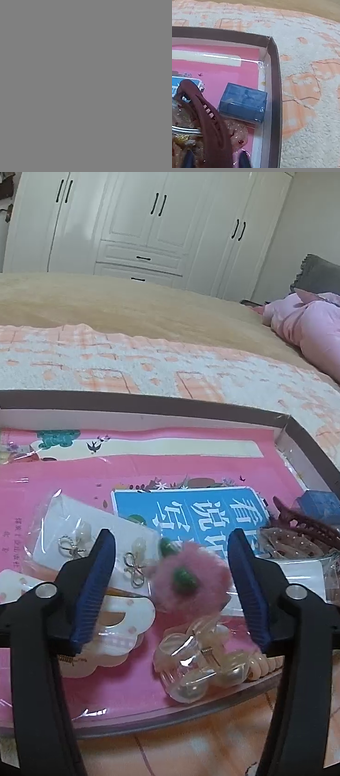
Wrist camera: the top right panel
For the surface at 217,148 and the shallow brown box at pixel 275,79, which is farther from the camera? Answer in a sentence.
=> Between the surface at 217,148 and the shallow brown box at pixel 275,79, the greater distance from the camera belongs to the shallow brown box at pixel 275,79.
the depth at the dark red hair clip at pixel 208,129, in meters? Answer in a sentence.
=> The depth of the dark red hair clip at pixel 208,129 is 0.125 meters.
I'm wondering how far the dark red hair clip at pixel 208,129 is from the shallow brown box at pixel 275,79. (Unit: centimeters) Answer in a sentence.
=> The direct distance between the shallow brown box at pixel 275,79 and the dark red hair clip at pixel 208,129 works out to 9.5 centimeters.
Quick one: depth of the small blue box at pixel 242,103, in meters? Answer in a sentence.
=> From where the picture was taken, the small blue box at pixel 242,103 is about 0.167 meters away.
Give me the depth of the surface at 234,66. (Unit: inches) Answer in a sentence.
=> The distance between the lens and the surface at 234,66 is 10.0 inches.
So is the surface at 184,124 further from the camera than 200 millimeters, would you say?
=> nope
